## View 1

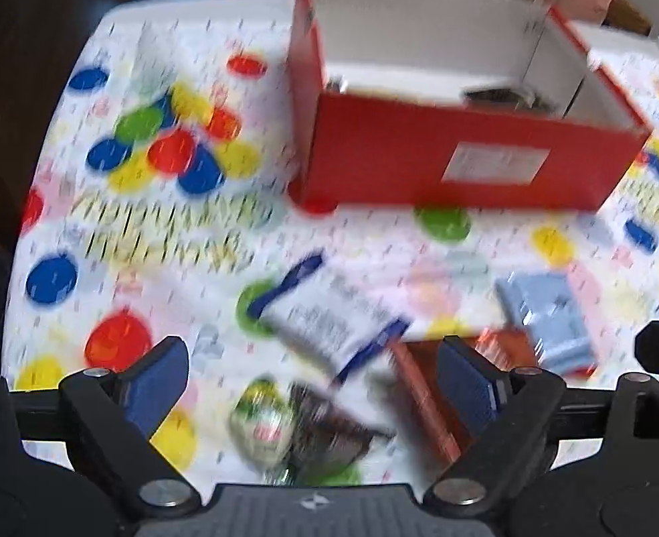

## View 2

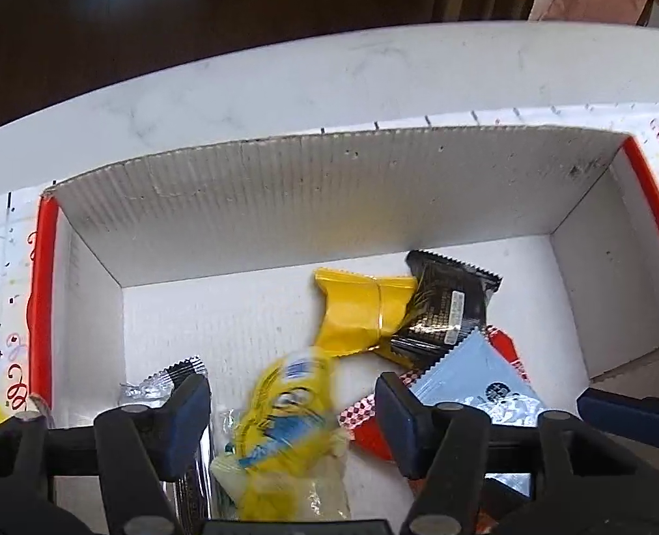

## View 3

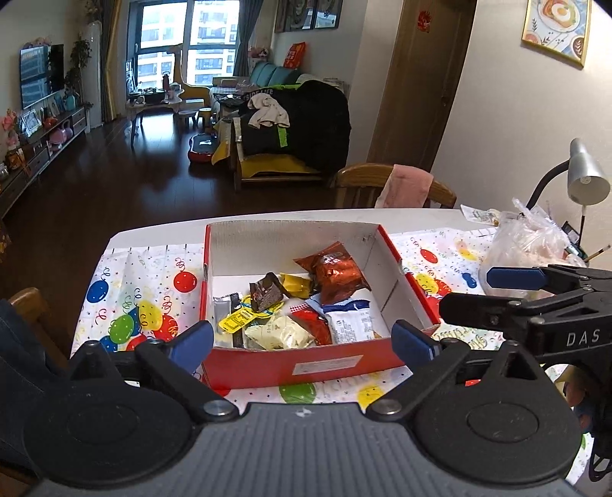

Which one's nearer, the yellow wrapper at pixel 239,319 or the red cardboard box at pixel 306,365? red cardboard box
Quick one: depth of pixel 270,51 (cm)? 358.2
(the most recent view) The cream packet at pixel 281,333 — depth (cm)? 35.0
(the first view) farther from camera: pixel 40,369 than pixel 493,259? Nope.
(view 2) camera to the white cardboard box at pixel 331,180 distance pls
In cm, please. 21.6
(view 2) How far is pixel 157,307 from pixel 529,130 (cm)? 21.6
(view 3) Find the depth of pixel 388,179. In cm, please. 92.4
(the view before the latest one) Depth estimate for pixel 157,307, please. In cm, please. 26.6
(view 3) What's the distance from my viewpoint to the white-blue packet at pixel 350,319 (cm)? 35.4
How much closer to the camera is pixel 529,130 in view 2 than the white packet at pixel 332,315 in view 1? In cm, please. 10.6
